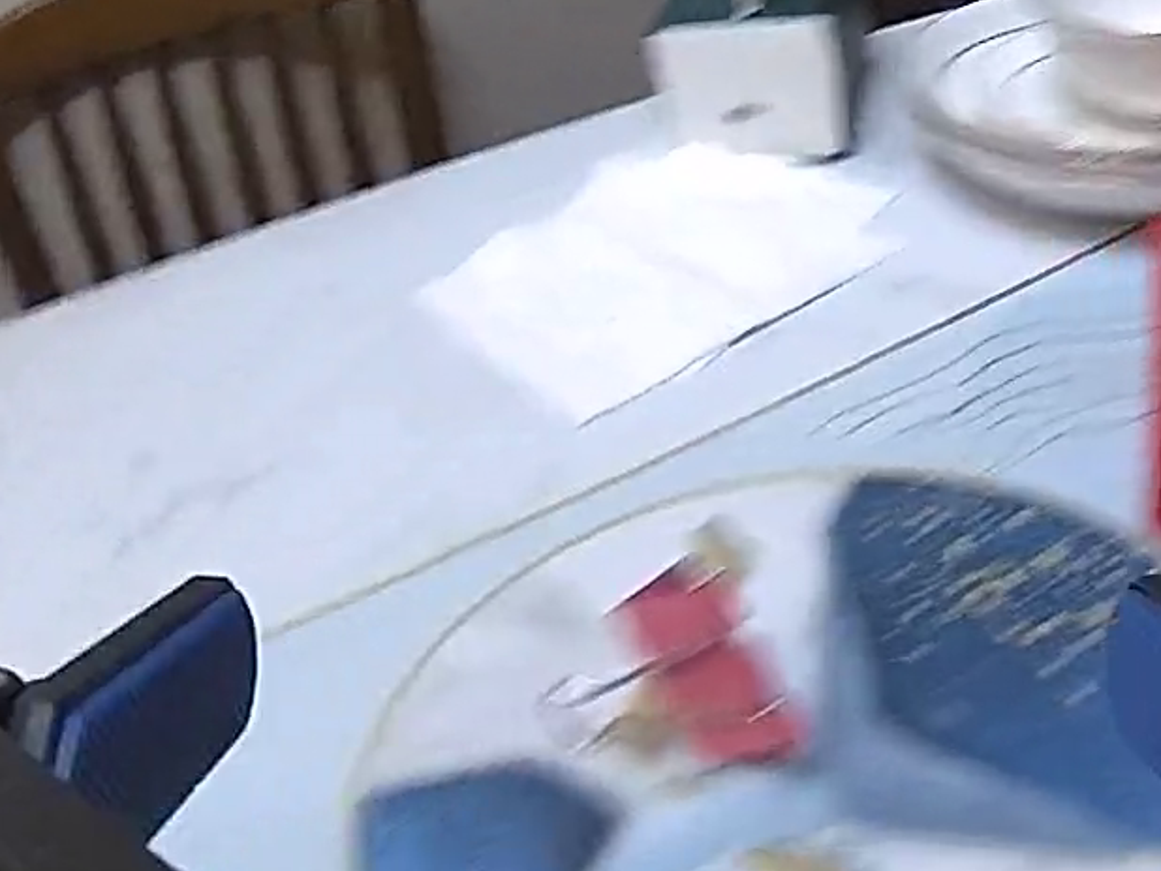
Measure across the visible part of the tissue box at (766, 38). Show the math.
Physical size ≈ 9.8 cm
Opposite edges: (652, 26), (861, 49)
Size in pixels = √((861 − 652)² + (49 − 26)²) = 210 px
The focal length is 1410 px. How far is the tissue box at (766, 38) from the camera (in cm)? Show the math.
Distance = focal length × physical size ÷ size in pixels = 1410 × 9.8 ÷ 210 = 65.8 cm
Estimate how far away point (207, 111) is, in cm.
127.2
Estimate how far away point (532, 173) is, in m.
0.70
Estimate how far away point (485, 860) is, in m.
0.33
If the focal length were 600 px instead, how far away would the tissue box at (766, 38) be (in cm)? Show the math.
Distance = focal length × physical size ÷ size in pixels = 600 × 9.8 ÷ 210 = 28.0 cm
